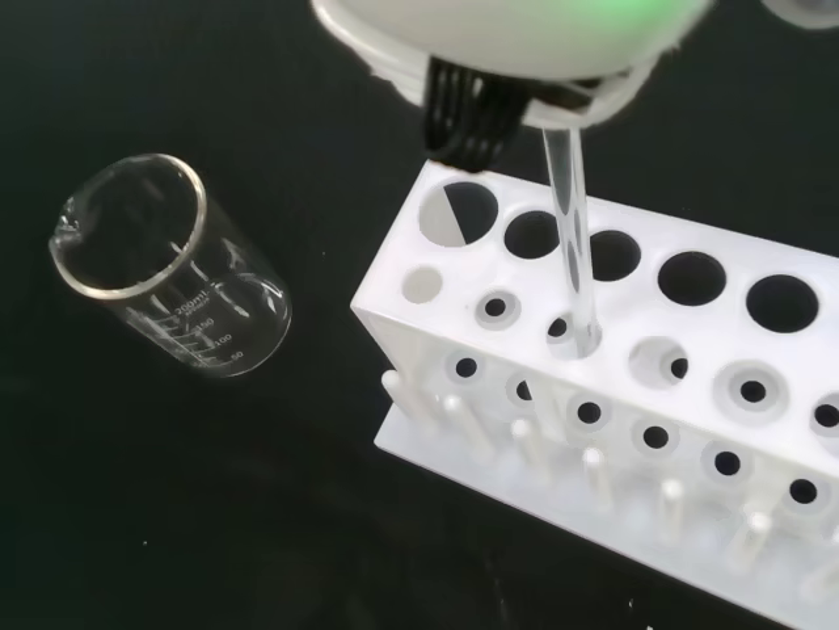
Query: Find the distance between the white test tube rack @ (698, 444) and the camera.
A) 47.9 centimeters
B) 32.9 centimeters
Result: B)
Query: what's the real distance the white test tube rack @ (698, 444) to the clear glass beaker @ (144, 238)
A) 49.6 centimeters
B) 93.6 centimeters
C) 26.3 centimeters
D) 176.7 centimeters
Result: C)
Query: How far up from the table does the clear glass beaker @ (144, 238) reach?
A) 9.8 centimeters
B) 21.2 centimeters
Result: A)
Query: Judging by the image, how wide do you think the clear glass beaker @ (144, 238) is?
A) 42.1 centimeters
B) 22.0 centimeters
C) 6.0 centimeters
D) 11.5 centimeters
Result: C)
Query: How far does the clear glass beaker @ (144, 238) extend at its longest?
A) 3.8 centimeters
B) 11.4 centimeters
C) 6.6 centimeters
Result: B)
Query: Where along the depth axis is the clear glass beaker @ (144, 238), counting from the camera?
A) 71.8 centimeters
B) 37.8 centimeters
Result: B)
